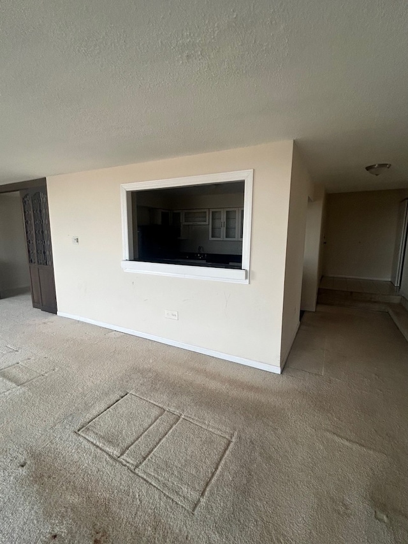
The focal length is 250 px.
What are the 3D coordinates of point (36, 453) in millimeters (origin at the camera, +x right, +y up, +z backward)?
(-1068, -1155, -1604)

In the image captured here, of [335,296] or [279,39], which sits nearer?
[279,39]

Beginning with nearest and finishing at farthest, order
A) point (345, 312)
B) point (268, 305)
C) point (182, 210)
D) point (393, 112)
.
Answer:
point (393, 112), point (268, 305), point (345, 312), point (182, 210)

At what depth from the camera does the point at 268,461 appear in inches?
61.6

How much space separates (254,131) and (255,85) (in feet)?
2.20

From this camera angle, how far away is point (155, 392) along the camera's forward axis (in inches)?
87.3

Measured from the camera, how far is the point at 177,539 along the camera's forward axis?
1.16 meters

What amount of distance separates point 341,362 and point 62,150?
3.68m

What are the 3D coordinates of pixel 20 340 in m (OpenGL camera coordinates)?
(-2.37, -0.88, -3.26)

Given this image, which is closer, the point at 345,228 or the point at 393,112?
the point at 393,112

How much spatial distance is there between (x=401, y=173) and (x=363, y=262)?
3.14 metres

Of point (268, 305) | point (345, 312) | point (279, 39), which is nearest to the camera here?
point (279, 39)

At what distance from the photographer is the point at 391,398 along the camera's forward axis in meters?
2.15

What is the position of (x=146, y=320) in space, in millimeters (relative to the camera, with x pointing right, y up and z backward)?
(-751, -638, -3322)

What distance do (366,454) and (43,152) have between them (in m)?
3.76

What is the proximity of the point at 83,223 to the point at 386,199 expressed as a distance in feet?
20.7

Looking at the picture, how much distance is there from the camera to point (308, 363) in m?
2.75

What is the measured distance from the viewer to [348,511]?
1.28m

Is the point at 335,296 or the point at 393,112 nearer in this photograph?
the point at 393,112

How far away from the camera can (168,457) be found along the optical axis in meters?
1.59

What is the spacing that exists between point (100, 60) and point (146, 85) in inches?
10.4

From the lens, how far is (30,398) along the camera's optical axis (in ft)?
7.00

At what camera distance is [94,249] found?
362 cm
